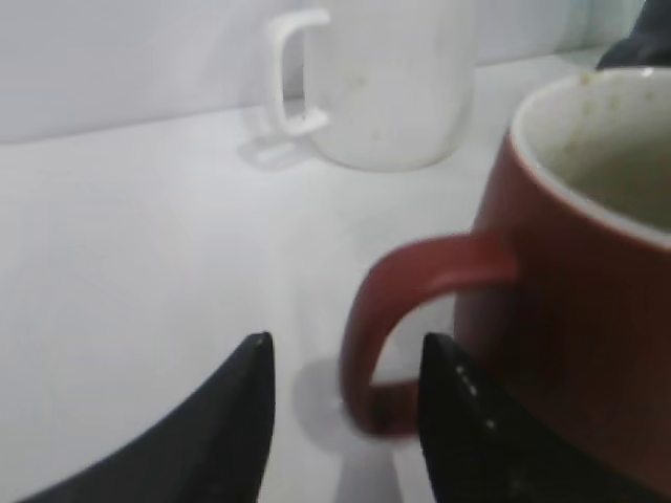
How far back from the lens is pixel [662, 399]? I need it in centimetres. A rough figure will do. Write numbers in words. nine centimetres
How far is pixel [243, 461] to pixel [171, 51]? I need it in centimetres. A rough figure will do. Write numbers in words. twenty-seven centimetres
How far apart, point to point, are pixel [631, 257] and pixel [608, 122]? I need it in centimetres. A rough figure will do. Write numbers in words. seven centimetres
